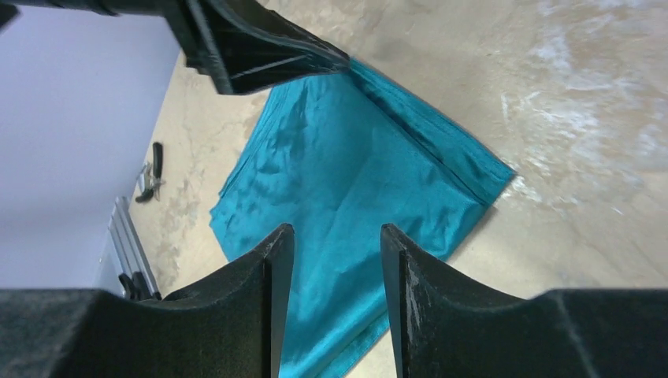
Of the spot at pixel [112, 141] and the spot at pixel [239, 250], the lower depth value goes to the spot at pixel [239, 250].
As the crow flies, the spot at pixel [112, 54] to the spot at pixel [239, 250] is sixteen inches.
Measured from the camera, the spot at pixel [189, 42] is seven inches away.
